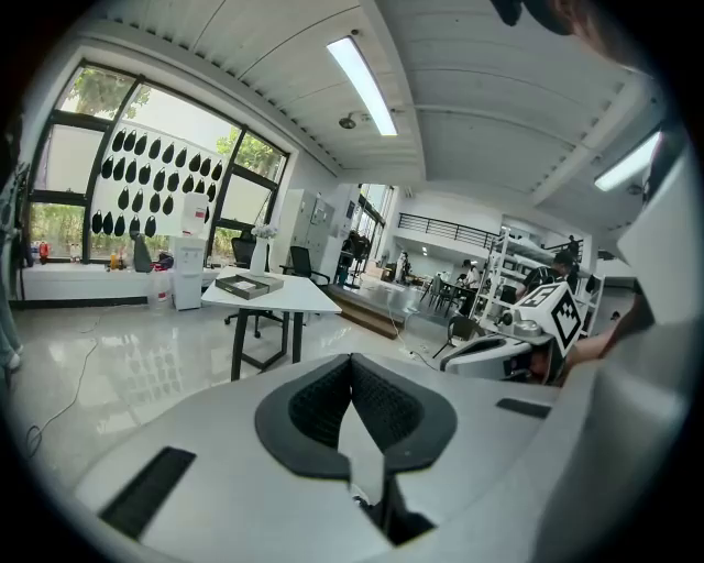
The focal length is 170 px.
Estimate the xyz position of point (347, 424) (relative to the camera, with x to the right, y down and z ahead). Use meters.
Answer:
(-0.017, 1.086, 0.974)

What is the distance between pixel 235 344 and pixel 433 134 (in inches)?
115.43

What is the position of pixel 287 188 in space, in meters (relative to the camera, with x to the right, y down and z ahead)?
(-1.053, -1.515, 2.535)

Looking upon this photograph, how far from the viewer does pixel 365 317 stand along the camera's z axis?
2.713 m

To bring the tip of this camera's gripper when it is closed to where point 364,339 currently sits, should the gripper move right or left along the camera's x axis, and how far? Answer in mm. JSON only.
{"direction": "right", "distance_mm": 200}

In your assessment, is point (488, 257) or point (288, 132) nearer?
point (288, 132)

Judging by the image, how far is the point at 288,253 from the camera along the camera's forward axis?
2480 millimetres

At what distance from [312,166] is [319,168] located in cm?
19.7

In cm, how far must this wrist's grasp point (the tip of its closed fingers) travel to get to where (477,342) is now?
17.7

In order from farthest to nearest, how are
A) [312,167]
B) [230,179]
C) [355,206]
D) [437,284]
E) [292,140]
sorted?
[355,206], [437,284], [312,167], [292,140], [230,179]

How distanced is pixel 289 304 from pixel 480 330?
2.242 m

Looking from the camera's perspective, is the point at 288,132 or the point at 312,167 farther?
the point at 312,167

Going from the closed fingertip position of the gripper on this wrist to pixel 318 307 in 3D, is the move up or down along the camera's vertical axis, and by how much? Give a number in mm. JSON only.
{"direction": "down", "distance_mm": 112}

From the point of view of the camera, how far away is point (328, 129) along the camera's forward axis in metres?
2.093

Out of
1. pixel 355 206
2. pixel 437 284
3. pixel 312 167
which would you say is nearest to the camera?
pixel 312 167

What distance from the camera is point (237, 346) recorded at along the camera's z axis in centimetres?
80.2

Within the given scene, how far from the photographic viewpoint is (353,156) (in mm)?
2825

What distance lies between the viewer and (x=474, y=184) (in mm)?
2188

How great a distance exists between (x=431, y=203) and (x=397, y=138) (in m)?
4.065

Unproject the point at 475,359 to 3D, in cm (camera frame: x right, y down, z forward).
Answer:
(13.4, 8.7, 14.0)

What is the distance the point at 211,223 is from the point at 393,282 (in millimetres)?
5149

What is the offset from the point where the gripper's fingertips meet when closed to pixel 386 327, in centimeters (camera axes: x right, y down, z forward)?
(58.5, 74.6, 243.5)

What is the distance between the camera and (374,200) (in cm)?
490.3

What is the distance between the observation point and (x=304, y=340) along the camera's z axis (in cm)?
175.4

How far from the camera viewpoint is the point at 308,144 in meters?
2.418

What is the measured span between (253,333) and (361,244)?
368.4 cm

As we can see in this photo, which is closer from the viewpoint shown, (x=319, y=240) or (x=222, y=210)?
(x=222, y=210)
